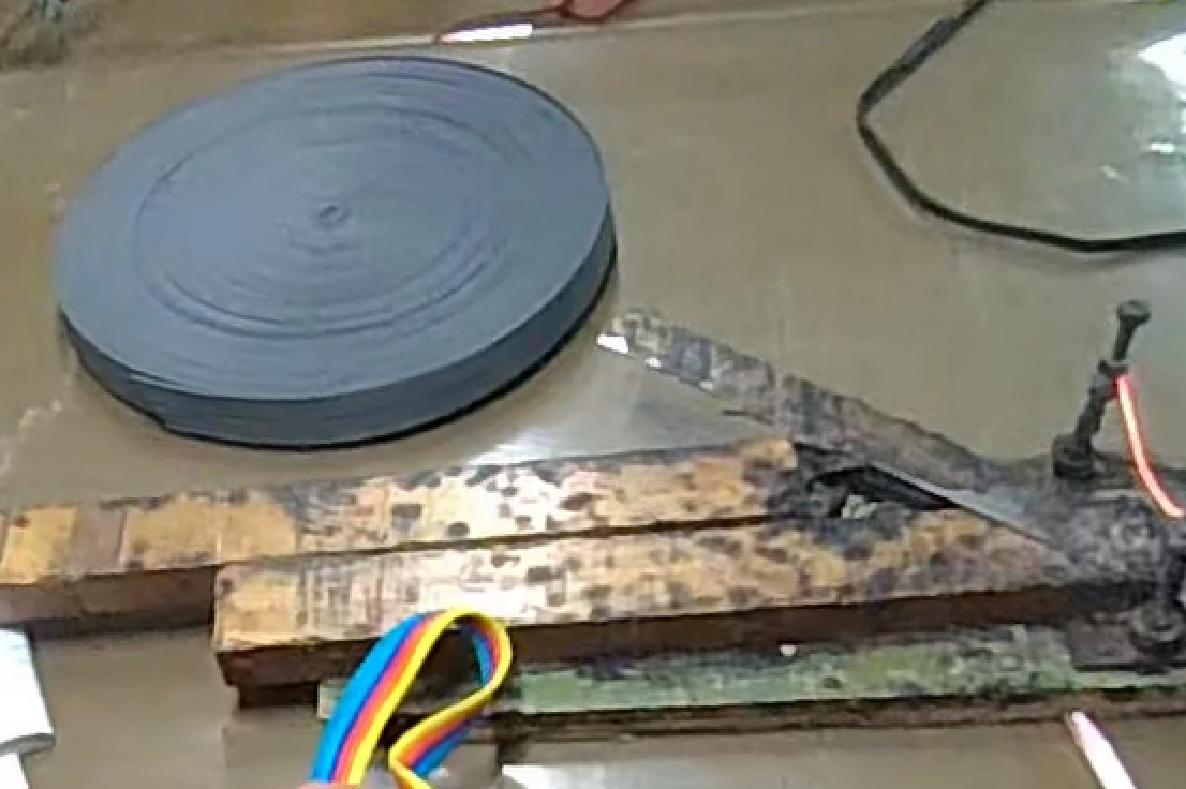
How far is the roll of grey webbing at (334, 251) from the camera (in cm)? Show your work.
Edges: (55, 251), (617, 251)
Real size ≈ 26.7 cm
Size in pixels = 617 − 55 = 562 px
Focal length ≈ 1370 px
Depth = focal length × real size / size in pixels = 1370 × 26.7 / 562 = 65.1 cm
